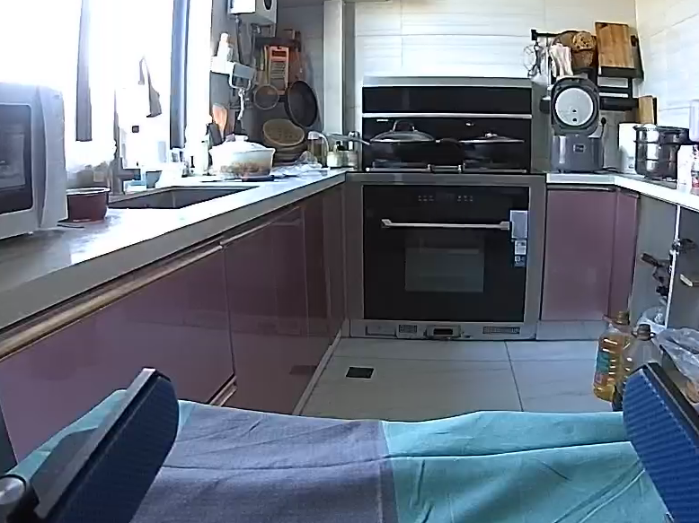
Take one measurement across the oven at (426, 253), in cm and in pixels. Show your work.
True size ≈ 87.8 cm
Endpoints: (352, 252), (542, 257)
Size in the image = √((542 − 352)² + (257 − 252)²) = 190 px
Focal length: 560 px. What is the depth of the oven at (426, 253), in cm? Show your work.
Depth = focal length × true size / size in the image = 560 × 87.8 / 190 = 258.8 cm
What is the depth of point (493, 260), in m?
2.519
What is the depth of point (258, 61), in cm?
272.2
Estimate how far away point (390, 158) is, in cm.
268.8
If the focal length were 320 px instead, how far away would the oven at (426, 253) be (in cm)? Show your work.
Depth = focal length × true size / size in the image = 320 × 87.8 / 190 = 147.9 cm
